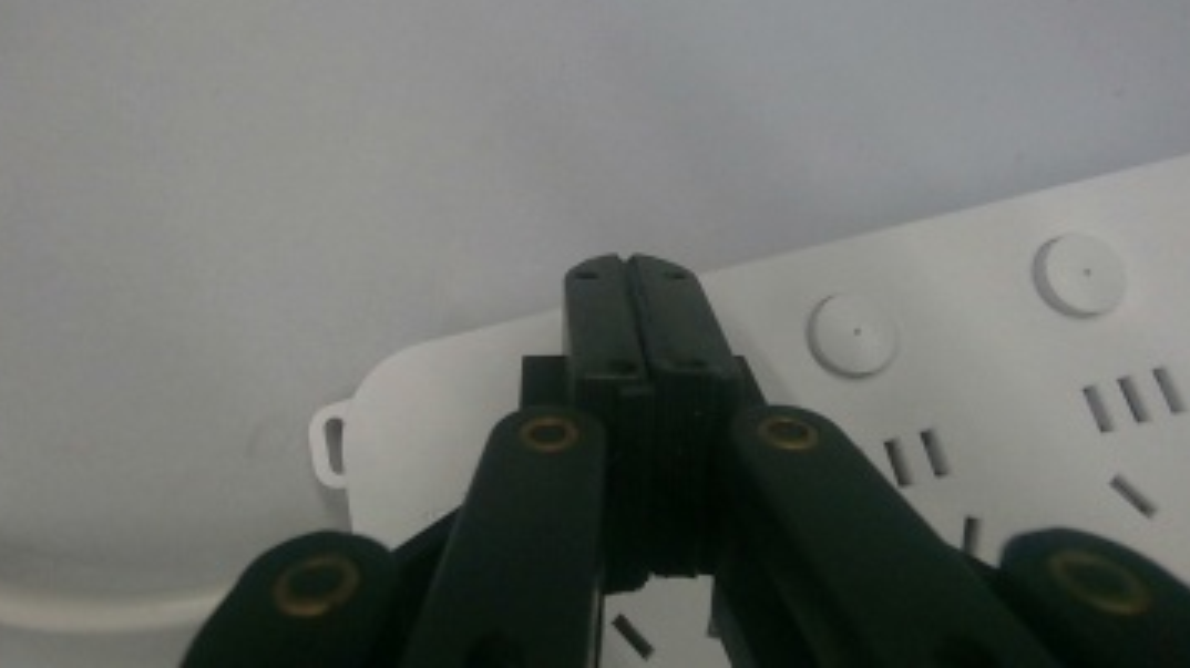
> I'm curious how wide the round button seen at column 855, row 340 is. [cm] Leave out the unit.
1.5
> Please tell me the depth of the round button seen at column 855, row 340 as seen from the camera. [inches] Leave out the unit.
4.8
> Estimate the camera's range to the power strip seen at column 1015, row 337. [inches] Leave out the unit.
4.9
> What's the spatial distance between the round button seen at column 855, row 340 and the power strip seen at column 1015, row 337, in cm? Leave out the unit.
2.8
